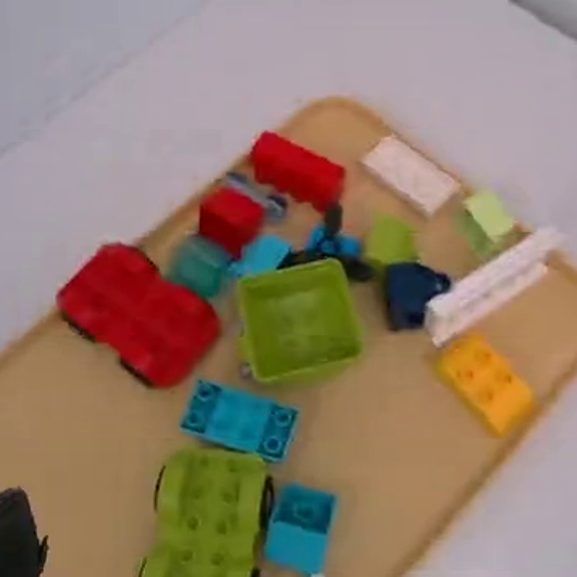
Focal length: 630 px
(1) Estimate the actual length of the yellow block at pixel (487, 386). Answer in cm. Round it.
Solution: 6
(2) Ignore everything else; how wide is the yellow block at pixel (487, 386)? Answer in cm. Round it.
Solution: 4
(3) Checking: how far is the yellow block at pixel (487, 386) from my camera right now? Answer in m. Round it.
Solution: 0.37
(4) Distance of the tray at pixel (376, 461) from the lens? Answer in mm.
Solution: 373
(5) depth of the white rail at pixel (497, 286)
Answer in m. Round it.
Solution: 0.38
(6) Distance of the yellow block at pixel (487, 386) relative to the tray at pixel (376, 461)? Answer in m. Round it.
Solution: 0.08
